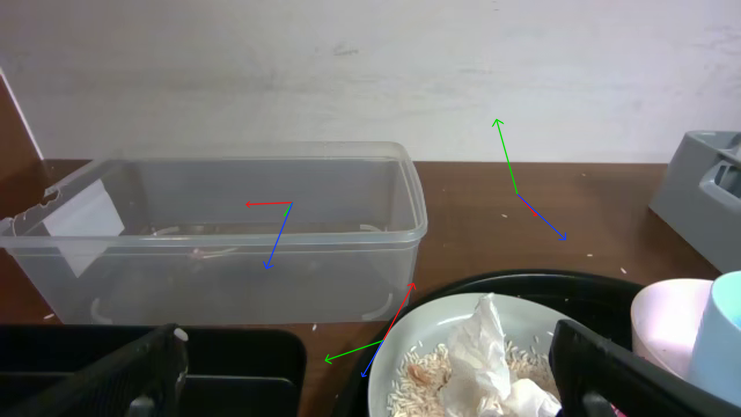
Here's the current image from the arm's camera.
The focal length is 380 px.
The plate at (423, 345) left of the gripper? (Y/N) N
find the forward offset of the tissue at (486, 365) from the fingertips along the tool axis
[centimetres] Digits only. 8.6
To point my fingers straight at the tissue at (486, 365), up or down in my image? down
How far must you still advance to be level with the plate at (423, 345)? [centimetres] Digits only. 14.5
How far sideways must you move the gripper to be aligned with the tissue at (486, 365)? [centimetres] 6.8 right
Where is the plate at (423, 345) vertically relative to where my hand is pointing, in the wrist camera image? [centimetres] 15.1 down
